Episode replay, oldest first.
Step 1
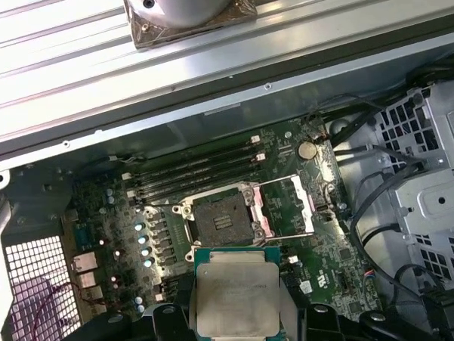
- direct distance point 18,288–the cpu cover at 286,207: 259 mm
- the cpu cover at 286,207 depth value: 339 mm
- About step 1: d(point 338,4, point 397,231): 283 mm
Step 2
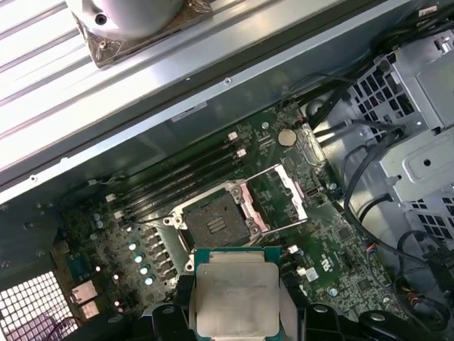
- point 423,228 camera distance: 338 mm
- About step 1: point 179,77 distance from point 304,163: 185 mm
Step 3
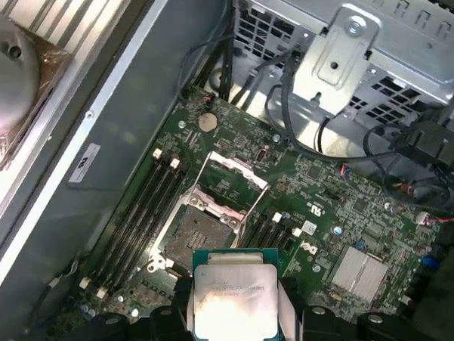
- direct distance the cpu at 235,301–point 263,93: 242 mm
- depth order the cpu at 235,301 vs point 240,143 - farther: point 240,143
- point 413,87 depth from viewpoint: 245 mm
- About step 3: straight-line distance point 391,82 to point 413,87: 17 mm
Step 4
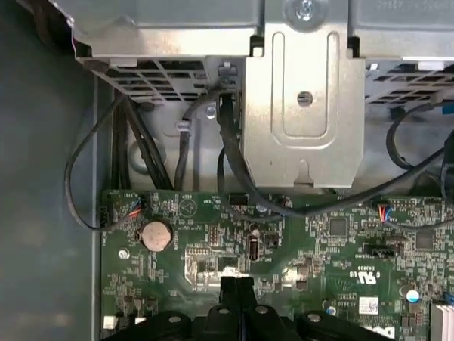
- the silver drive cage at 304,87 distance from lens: 122 mm
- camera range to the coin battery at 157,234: 199 mm
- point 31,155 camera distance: 135 mm
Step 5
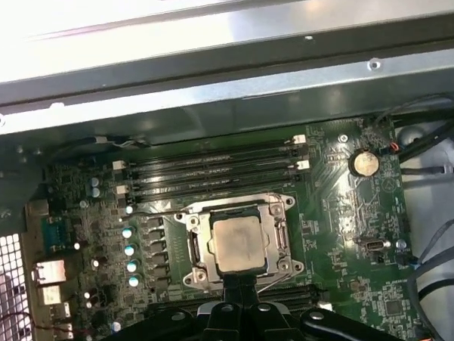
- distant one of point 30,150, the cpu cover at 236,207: the cpu cover at 236,207
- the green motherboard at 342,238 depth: 253 mm
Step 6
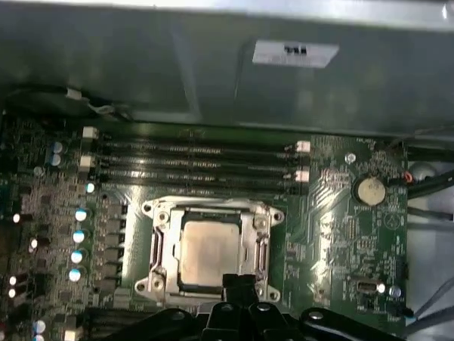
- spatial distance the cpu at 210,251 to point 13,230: 137 mm
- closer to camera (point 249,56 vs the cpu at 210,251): point 249,56
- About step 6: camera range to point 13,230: 202 mm
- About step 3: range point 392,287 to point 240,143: 216 mm
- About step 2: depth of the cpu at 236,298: 153 mm
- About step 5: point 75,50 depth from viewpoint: 284 mm
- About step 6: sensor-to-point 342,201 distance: 221 mm
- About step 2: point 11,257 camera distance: 225 mm
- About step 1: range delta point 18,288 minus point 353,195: -129 mm
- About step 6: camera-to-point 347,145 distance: 226 mm
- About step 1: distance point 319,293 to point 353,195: 118 mm
